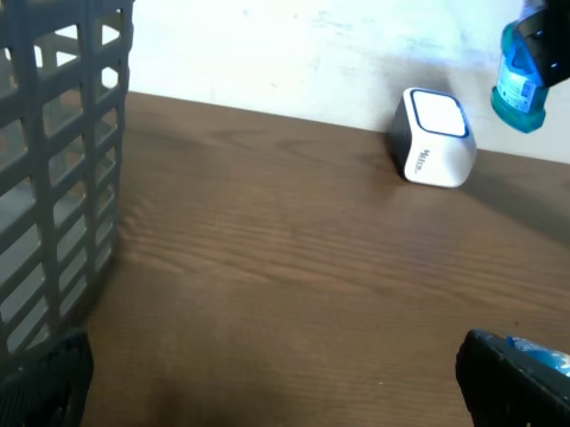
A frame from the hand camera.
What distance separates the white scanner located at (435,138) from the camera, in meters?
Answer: Roughly 0.473m.
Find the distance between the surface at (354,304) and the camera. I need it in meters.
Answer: Roughly 0.320m.
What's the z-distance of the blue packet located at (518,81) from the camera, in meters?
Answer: Roughly 0.380m.
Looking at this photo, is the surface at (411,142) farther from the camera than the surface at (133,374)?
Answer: Yes.
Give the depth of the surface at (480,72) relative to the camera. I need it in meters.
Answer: Roughly 0.570m.
